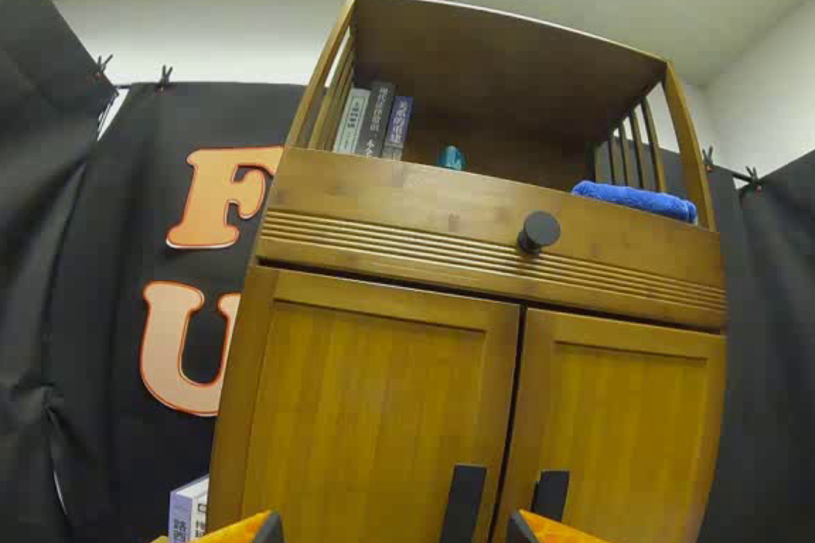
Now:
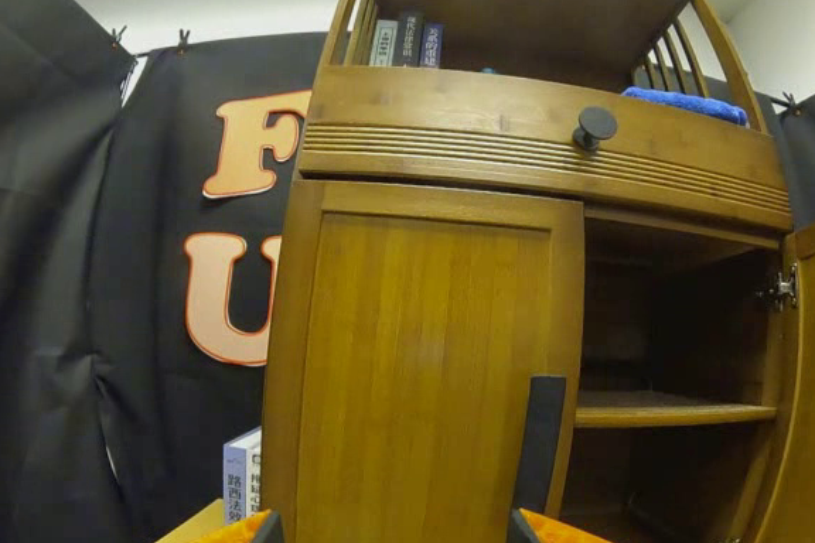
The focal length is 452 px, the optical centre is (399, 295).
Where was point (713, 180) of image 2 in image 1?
[650, 281]
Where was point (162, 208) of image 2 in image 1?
[125, 251]
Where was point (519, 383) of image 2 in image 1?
[445, 469]
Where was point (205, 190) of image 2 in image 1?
[169, 238]
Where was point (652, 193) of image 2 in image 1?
[588, 294]
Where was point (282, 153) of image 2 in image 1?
[246, 210]
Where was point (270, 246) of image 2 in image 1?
[228, 303]
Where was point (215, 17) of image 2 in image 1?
[199, 53]
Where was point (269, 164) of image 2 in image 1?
[233, 220]
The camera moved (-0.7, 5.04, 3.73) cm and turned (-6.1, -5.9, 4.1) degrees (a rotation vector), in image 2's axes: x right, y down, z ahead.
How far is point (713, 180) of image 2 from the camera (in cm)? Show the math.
Same point in image 1: (650, 281)
Lens distortion: too large to triangulate
Depth ~ 38.2 cm
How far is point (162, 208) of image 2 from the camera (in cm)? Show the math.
Same point in image 1: (125, 251)
Lens distortion: too large to triangulate
Depth ~ 93.3 cm
